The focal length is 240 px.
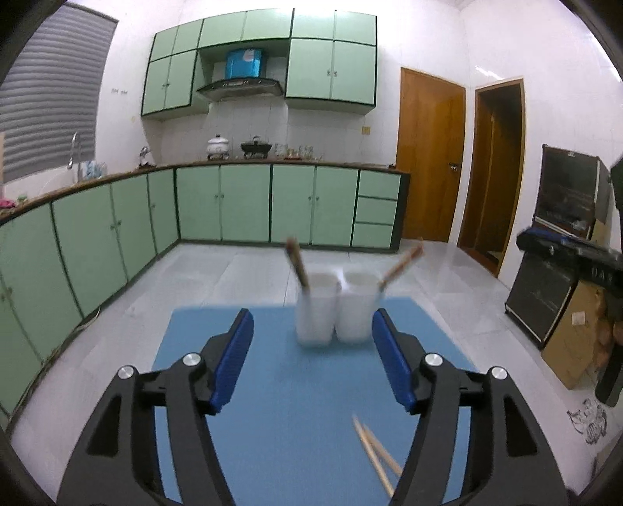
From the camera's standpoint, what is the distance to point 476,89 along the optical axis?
1833 mm

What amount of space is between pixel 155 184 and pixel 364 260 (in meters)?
1.915

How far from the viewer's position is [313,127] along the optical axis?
2.256 metres

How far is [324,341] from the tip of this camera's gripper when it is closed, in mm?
321

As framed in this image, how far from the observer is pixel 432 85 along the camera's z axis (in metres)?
2.008

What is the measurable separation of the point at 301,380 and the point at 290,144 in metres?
2.412

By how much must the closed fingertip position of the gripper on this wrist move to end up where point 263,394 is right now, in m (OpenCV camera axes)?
(-0.074, 0.173, 0.176)

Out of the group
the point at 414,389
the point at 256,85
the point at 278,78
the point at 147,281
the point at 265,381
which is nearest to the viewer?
the point at 414,389

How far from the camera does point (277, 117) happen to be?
2.203 m

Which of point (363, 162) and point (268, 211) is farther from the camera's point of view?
point (363, 162)

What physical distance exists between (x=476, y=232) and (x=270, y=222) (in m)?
2.539

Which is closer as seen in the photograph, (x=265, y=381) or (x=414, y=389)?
(x=414, y=389)

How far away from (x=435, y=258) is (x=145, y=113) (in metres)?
3.385

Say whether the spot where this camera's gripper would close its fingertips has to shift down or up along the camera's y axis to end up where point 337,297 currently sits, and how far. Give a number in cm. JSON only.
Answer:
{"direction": "down", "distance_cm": 3.2}

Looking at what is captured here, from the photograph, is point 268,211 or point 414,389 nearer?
point 414,389

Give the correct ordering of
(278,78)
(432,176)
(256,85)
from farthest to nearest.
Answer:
(432,176) → (278,78) → (256,85)

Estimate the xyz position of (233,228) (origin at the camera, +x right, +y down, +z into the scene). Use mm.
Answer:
(-740, -247, 2119)

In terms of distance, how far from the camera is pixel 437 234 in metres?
2.749

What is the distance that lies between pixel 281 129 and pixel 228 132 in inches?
23.12

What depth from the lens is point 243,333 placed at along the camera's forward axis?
0.324ft

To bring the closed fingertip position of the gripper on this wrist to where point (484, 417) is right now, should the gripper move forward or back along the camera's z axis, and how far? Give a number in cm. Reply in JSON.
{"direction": "back", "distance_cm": 8.3}

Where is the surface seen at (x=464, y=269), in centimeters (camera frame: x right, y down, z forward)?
(148.2, 13.9, 201.0)

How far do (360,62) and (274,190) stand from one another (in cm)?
143.4

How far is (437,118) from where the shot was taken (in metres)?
2.171

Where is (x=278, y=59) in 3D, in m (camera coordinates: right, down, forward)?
(-0.375, -2.102, 1.913)

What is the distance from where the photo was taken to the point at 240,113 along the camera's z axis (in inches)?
85.17

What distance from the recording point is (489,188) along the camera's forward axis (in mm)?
2284
